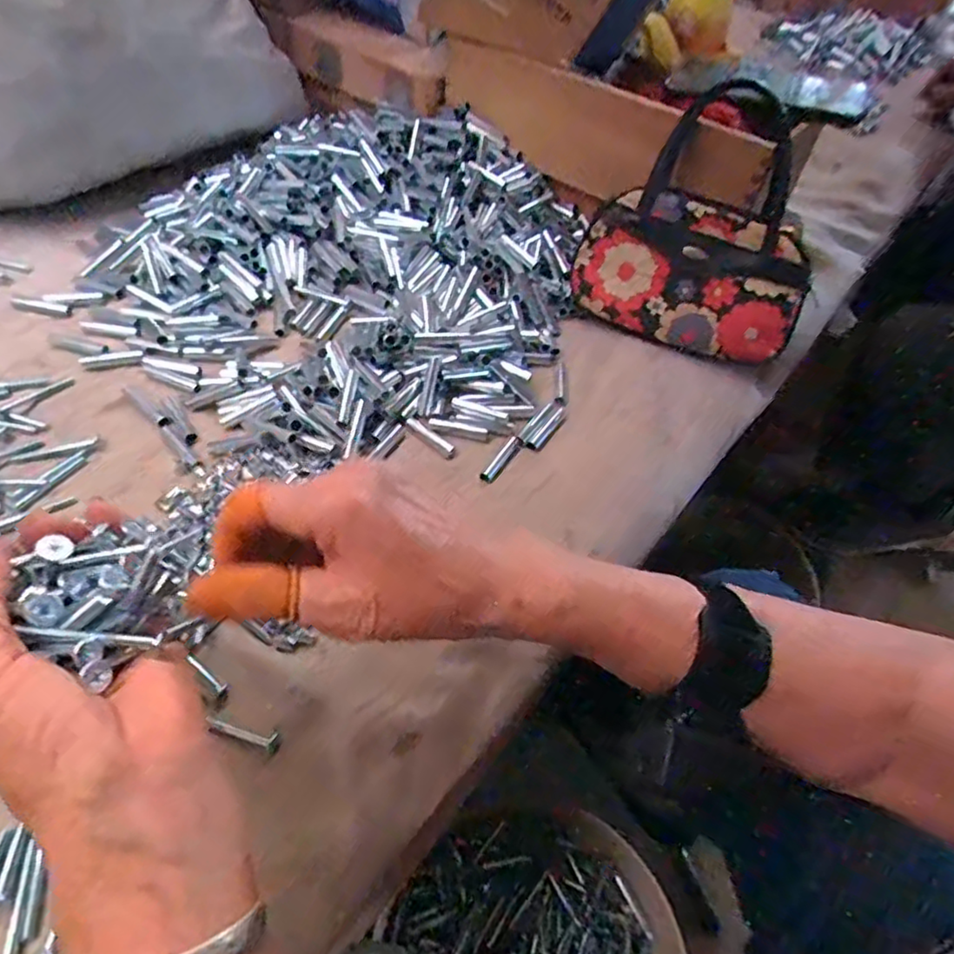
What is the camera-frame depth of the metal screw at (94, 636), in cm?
25.0
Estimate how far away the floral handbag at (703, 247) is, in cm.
53.7
